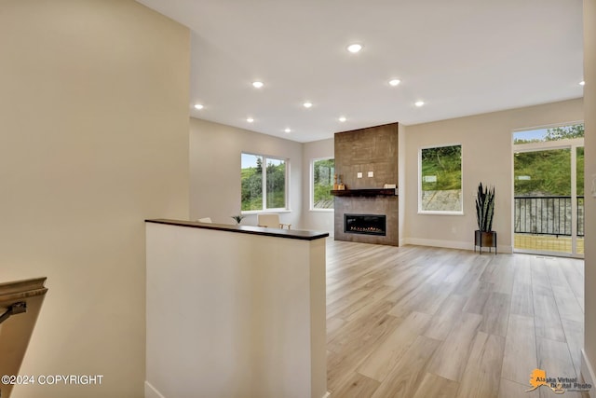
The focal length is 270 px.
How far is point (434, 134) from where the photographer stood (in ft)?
20.7

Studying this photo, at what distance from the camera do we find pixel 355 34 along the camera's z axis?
2809mm

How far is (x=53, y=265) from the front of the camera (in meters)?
1.81

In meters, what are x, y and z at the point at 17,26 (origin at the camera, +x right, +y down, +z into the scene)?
(-1.72, -1.06, 1.67)

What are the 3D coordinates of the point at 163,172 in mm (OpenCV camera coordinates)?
(-1163, -225, 2350)

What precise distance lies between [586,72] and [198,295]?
9.38 ft

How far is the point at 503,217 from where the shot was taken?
545 cm

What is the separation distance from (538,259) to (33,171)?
22.7 feet

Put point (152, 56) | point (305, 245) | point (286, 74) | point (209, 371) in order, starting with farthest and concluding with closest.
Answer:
point (286, 74), point (152, 56), point (209, 371), point (305, 245)

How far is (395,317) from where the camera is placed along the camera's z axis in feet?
8.73

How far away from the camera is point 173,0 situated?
2.28 m

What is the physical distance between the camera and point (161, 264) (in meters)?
2.08

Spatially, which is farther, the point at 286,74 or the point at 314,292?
the point at 286,74

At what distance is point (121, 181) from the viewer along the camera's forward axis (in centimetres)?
209

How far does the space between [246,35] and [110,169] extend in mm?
1895

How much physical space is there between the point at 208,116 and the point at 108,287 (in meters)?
4.51

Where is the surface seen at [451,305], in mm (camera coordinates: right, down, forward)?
(1661, 1151, 2947)

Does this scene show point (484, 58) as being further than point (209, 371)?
Yes

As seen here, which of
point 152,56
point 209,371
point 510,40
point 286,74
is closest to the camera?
point 209,371

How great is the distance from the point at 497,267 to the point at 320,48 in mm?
4316

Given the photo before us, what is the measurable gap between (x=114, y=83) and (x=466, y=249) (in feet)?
21.7

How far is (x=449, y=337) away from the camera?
228 cm

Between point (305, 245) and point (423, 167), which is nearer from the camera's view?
point (305, 245)
